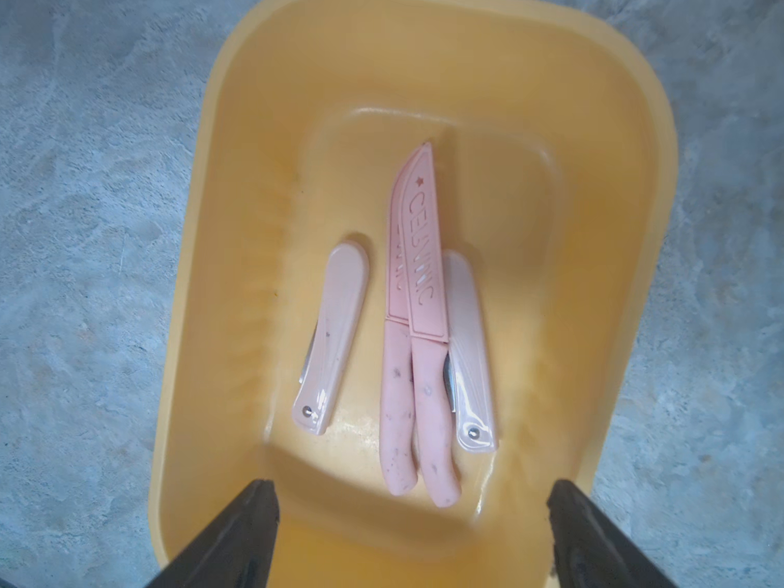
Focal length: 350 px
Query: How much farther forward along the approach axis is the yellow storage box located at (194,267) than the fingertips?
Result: about 6.5 cm
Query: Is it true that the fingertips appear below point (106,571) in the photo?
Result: no
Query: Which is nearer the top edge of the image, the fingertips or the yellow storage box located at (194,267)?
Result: the yellow storage box located at (194,267)
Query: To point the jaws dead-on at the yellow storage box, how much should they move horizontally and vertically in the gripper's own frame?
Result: left: 8.7 cm and up: 3.4 cm
